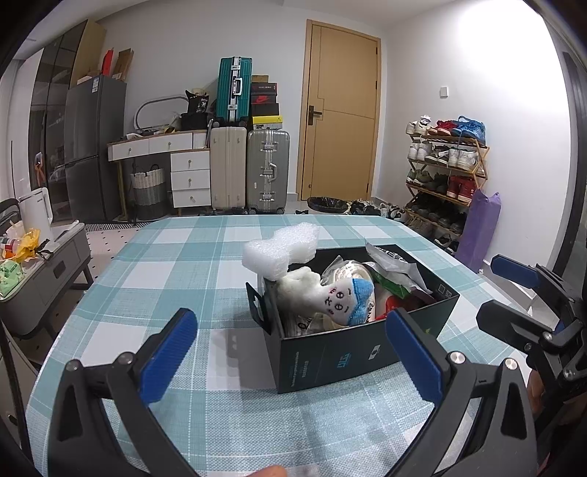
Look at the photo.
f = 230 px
Of the point at (382, 168) and the point at (353, 98), the one sitting further away is the point at (382, 168).
Relative to the camera, the point at (396, 65) sits at a depth of 1.71m.
Relative to the camera, the point at (152, 78) sits at a depth of 1.47m.
